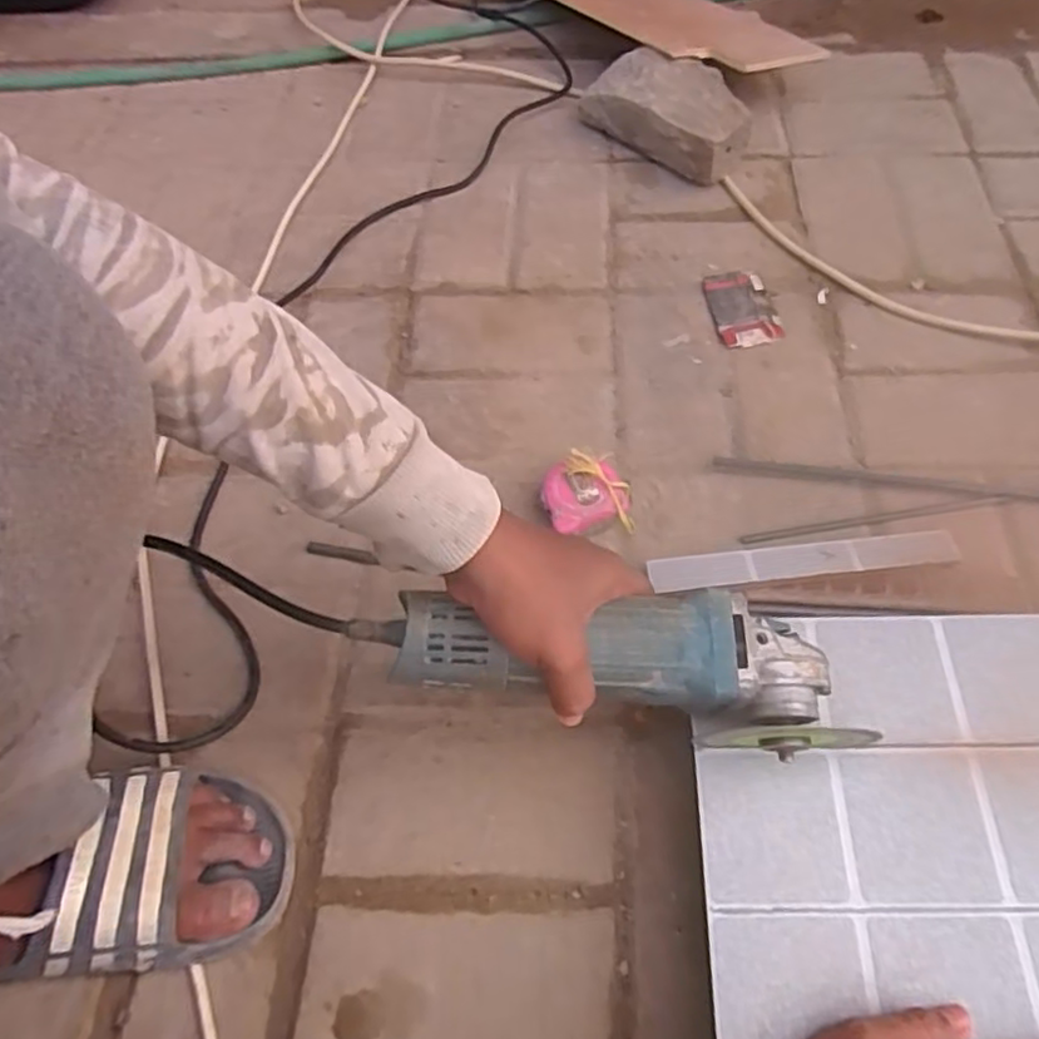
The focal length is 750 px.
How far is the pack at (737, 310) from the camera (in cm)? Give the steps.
Endpoints: (728, 272), (755, 346)
True span ≈ 8.2 cm
Span in pixels = √((755 − 728)² + (346 − 272)²) = 79 px
Depth = focal length × true span ÷ span in pixels = 750 × 8.2 ÷ 79 = 77.8 cm
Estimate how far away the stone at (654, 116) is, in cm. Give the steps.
Endpoints: (602, 72), (743, 151)
True span ≈ 18.9 cm
Span in pixels = √((743 − 602)² + (151 − 72)²) = 162 px
Depth = focal length × true span ÷ span in pixels = 750 × 18.9 ÷ 162 = 87.5 cm
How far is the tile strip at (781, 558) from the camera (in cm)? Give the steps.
Endpoints: (648, 578), (954, 544)
True span ≈ 24.8 cm
Span in pixels = √((954 − 648)² + (578 − 544)²) = 308 px
Depth = focal length × true span ÷ span in pixels = 750 × 24.8 ÷ 308 = 60.4 cm
